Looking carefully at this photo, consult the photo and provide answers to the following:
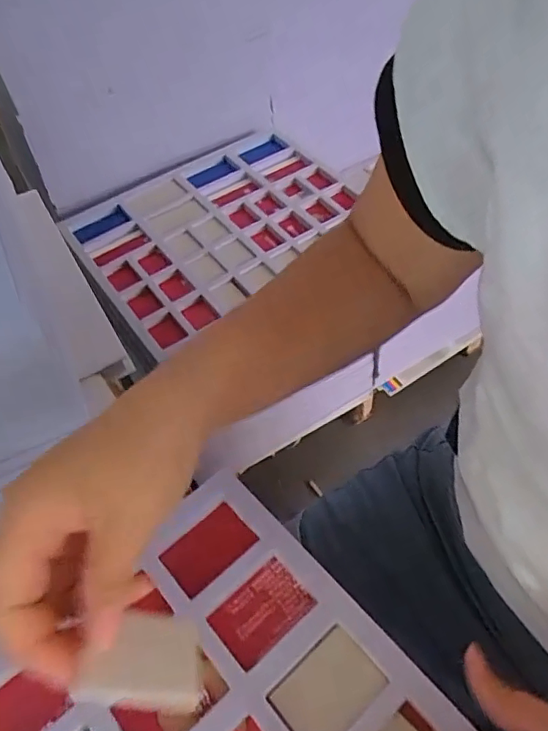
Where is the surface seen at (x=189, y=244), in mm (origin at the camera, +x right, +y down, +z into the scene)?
(-127, -182, 799)

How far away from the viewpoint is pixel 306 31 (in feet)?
3.27

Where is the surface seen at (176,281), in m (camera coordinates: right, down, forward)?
(-0.141, -0.122, 0.772)

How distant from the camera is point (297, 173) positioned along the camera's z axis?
887 millimetres

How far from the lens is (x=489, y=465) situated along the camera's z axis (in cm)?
32.2

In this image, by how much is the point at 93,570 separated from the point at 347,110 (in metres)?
1.24

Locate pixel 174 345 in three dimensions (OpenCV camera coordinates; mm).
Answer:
(-126, -26, 674)

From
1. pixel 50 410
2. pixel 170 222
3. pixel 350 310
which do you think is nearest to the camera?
pixel 350 310

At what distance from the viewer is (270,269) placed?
77.7 centimetres

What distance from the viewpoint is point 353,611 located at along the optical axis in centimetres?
30.2

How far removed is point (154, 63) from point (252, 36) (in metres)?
0.17

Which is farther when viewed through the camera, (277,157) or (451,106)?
(277,157)

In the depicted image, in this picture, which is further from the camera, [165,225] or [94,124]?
[94,124]

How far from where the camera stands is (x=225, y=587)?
31.6cm

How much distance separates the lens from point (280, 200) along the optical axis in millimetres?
859

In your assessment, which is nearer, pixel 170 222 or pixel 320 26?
pixel 170 222

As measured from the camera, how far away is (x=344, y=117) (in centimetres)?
123.3

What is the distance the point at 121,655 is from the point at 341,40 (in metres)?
1.20

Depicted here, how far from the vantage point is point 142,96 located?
887 mm

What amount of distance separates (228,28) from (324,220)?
30.8 centimetres

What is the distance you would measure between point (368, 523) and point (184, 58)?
0.72 m

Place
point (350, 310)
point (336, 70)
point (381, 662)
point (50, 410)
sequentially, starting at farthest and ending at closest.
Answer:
1. point (336, 70)
2. point (50, 410)
3. point (350, 310)
4. point (381, 662)

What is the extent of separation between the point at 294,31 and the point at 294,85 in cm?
11.0
